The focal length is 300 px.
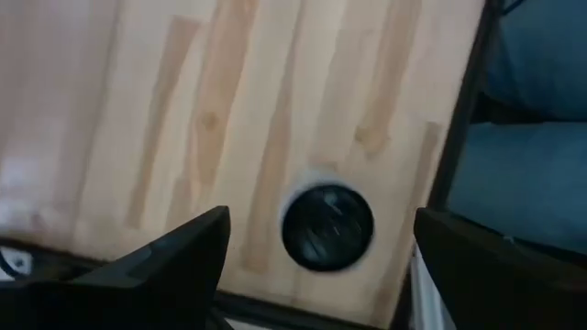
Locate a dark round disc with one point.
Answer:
(327, 227)

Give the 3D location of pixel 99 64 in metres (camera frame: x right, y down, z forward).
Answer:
(-0.210, -0.110, 0.314)

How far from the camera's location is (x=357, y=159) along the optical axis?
1.066ft

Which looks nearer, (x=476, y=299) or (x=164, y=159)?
(x=476, y=299)

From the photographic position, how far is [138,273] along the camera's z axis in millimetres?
59

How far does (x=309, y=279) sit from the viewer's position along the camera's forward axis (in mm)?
336

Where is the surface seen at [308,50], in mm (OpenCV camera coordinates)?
(13, -124, 315)

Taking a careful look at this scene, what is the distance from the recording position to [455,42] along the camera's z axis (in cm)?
31.6

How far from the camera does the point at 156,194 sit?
327mm

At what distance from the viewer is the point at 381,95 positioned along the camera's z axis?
0.320m

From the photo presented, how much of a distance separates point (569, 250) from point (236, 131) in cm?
62.7

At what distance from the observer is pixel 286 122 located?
0.321 m

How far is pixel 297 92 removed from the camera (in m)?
0.318

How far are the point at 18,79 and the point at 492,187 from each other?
2.347 ft

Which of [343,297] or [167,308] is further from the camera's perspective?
[343,297]

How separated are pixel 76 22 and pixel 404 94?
1.168 ft

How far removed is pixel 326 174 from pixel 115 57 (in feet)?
0.847

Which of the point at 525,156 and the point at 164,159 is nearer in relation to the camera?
the point at 164,159
